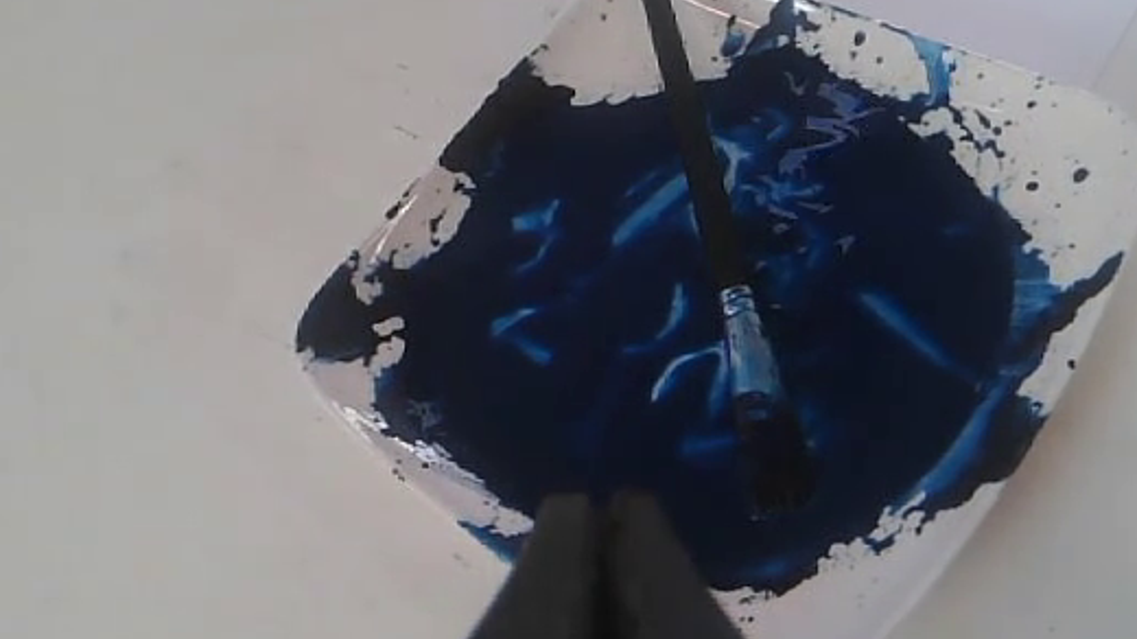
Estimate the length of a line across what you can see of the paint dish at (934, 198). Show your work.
True size ~ 23.5 cm
Edges: (433, 168), (1038, 429)
Apparent size = sqrt((1038 - 433)**2 + (429 - 168)**2) = 659 px
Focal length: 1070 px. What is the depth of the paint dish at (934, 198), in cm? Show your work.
Depth = focal length * true size / apparent size = 1070 * 23.5 / 659 = 38.2 cm
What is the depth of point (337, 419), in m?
0.391
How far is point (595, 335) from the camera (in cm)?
38.1
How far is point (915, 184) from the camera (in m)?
0.378
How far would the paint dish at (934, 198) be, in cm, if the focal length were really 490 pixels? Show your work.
Depth = focal length * true size / apparent size = 490 * 23.5 / 659 = 17.5 cm
